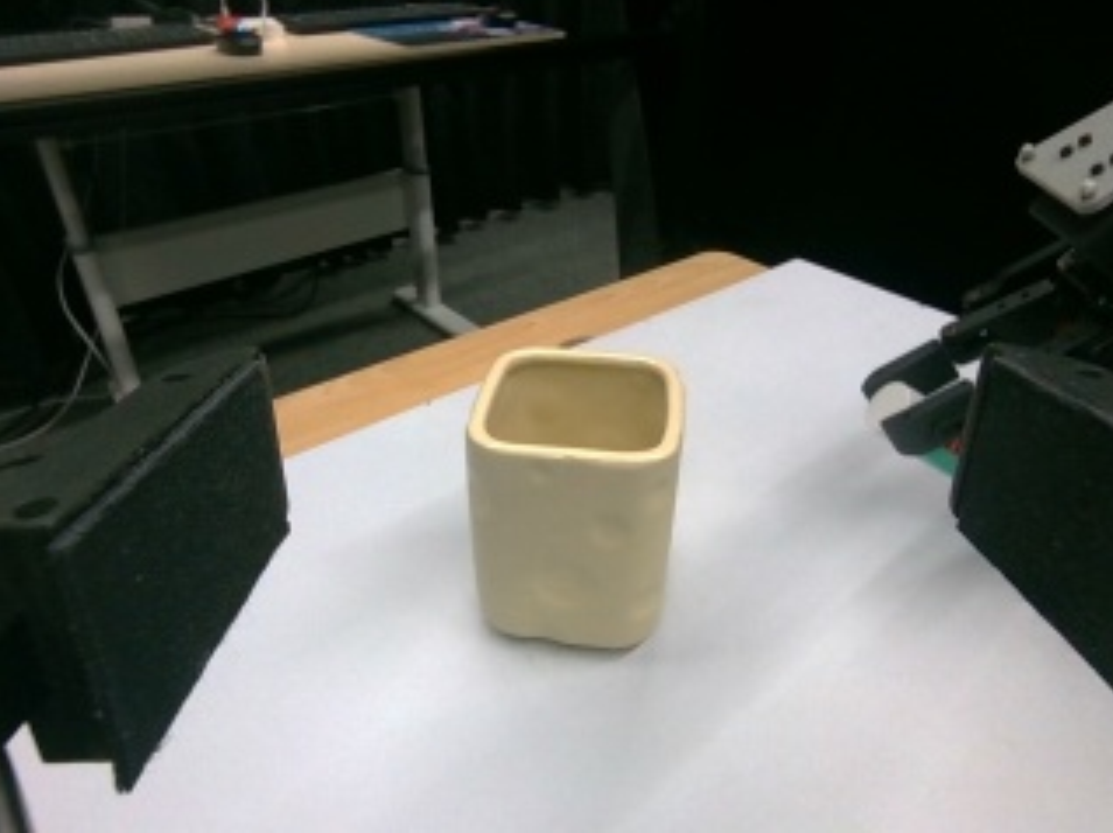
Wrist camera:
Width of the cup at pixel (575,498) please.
7.8cm

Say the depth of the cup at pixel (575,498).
28.4cm

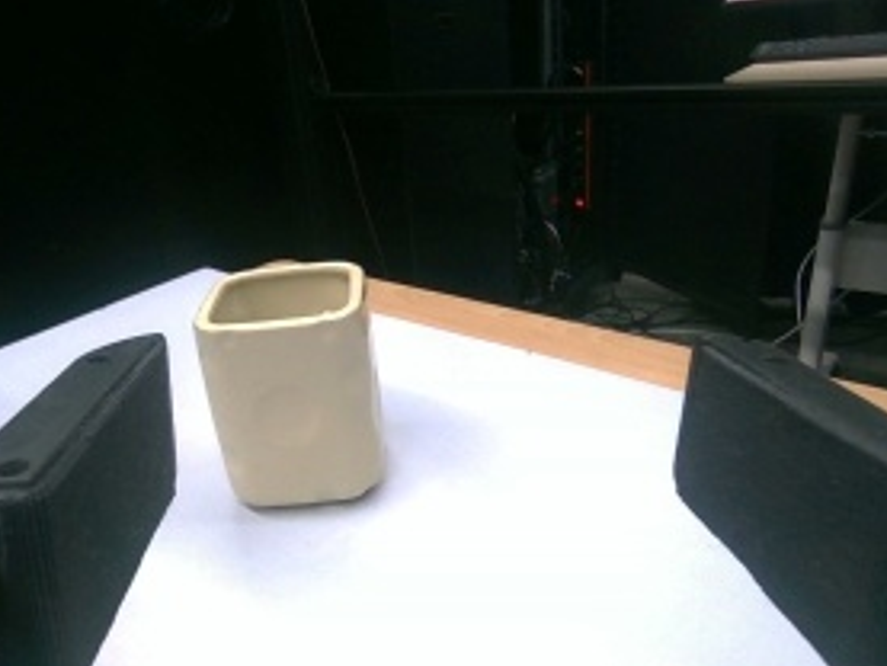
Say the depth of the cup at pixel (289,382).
32.5cm

